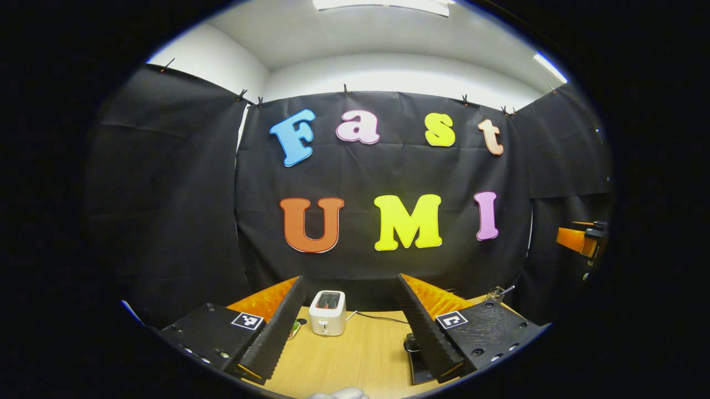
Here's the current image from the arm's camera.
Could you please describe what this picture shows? A fisheye view shows two black and orange gripper fingers over a light wooden table with a small white appliance on it, in front of black curtains decorated with colourful letters.
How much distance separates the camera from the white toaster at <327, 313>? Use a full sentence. The distance from the camera to the white toaster at <327, 313> is 480 millimeters.
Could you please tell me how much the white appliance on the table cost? Sorry, the photo can't tell me that.
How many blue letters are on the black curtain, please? There is one blue letter.
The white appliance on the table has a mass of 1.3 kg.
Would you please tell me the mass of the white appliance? 1.3 kg
